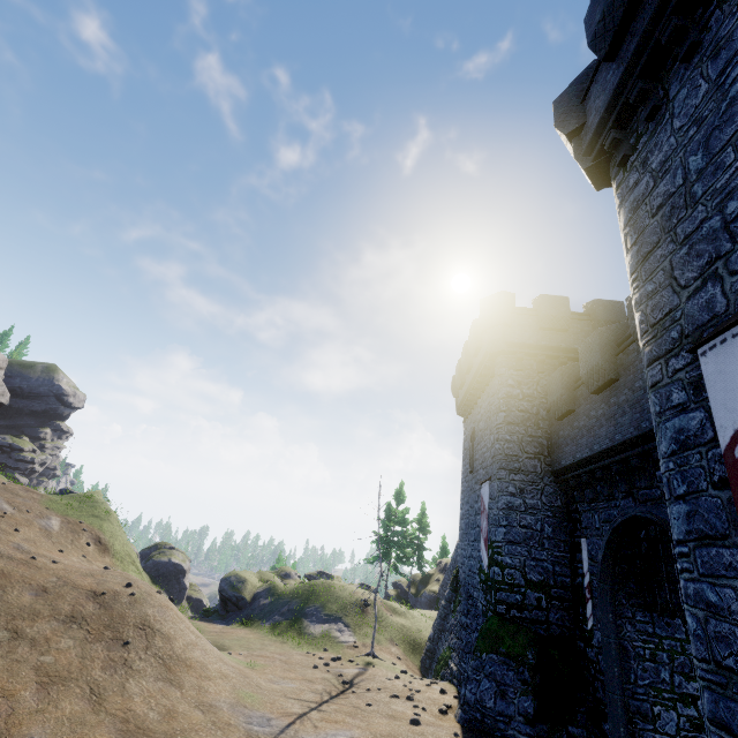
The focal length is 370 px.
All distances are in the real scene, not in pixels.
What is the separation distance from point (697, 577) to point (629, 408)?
6734mm

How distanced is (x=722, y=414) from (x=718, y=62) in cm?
551

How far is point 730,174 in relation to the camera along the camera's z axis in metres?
5.29

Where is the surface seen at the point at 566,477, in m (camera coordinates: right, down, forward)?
(7.76, 4.28, 14.48)

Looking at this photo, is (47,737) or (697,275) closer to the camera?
(697,275)

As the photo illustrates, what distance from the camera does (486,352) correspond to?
1911 cm

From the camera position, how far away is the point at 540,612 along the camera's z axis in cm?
1373

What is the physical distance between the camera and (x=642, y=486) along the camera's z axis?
1026cm

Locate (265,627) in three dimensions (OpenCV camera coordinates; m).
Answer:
(-6.60, 16.56, 23.61)

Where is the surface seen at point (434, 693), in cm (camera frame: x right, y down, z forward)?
(256, 1273, 1448)

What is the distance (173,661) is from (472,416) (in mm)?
18607

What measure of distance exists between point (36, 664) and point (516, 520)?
15.6 metres

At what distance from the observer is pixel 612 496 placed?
39.1 ft

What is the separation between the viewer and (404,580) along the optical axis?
50.0 meters

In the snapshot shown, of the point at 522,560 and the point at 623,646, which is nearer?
the point at 623,646

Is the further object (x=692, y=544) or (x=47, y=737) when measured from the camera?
(x=47, y=737)

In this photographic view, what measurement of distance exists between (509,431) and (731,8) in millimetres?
13817

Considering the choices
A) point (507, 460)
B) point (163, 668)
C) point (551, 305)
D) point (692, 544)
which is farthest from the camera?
point (551, 305)

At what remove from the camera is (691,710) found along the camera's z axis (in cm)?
1049

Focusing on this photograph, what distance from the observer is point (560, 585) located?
46.1 ft

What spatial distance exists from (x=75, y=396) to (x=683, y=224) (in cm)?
9422

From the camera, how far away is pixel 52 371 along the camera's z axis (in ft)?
236

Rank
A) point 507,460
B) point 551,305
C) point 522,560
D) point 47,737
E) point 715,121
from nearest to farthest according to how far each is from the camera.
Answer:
point 715,121 → point 47,737 → point 522,560 → point 507,460 → point 551,305
